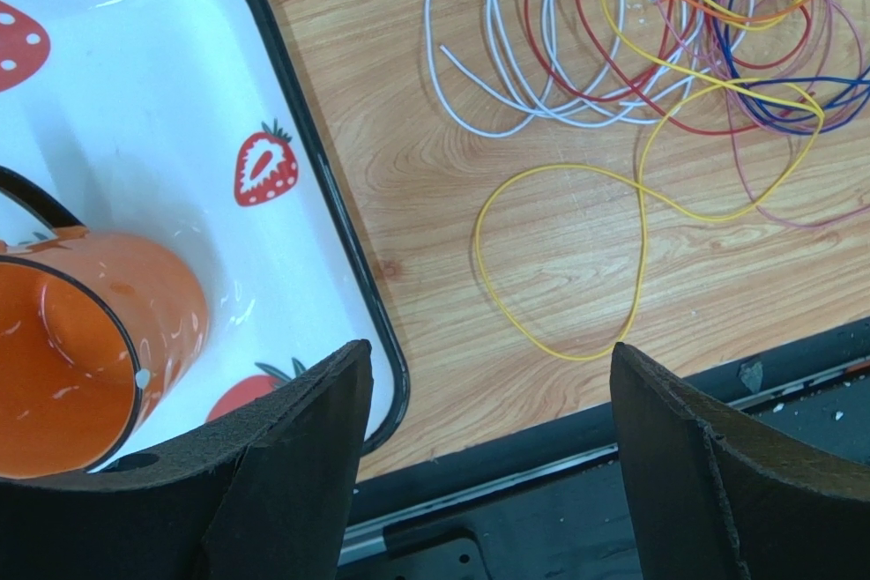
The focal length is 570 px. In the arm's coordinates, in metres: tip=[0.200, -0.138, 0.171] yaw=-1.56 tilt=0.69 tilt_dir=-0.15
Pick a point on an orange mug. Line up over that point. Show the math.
Orange mug: at (64, 326)
Where the gripper would land: (452, 260)
Gap right in the image ≈ -0.191 m
Gap up in the image ≈ -0.029 m
Image right, in the arm's axes = (cos(yaw), sin(yaw)) = (cos(-1.56), sin(-1.56)) = (0.011, -1.000)
Image up, in the arm's axes = (-sin(yaw), cos(yaw)) = (1.000, 0.011)
Move = gap right × image right + gap up × image up = -0.191 × (0.011, -1.000) + (-0.029) × (1.000, 0.011) = (-0.031, 0.191) m
New position = tip + move = (0.200, -0.138) + (-0.031, 0.191) = (0.169, 0.053) m
Length of the move = √((-0.031)² + 0.191²) = 0.193 m
Lined up already (within 0.02 m)? 0.193 ≥ 0.02, so no
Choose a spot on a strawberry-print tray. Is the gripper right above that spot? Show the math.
Strawberry-print tray: at (111, 82)
Where the gripper would land: (452, 260)
Gap right in the image ≈ -0.160 m
Gap up in the image ≈ 0.087 m
Image right, in the arm's axes = (cos(yaw), sin(yaw)) = (cos(-1.56), sin(-1.56)) = (0.011, -1.000)
Image up, in the arm's axes = (-sin(yaw), cos(yaw)) = (1.000, 0.011)
Move = gap right × image right + gap up × image up = -0.160 × (0.011, -1.000) + 0.087 × (1.000, 0.011) = (0.085, 0.161) m
New position = tip + move = (0.200, -0.138) + (0.085, 0.161) = (0.285, 0.023) m
Length of the move = √(0.085² + 0.161²) = 0.182 m
Lined up (within 0.02 m)? 0.182 ≥ 0.02, so no
